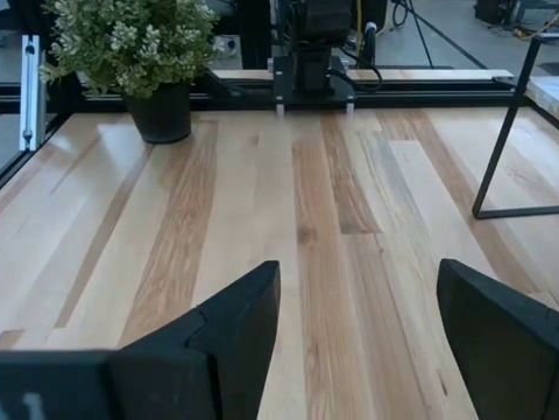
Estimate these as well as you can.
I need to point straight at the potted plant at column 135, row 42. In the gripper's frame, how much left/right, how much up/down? left: 20.2 centimeters; up: 8.2 centimeters
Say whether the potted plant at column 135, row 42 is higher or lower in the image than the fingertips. higher
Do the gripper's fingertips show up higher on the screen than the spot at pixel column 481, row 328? yes
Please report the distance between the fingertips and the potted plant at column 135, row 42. 38.3 centimeters
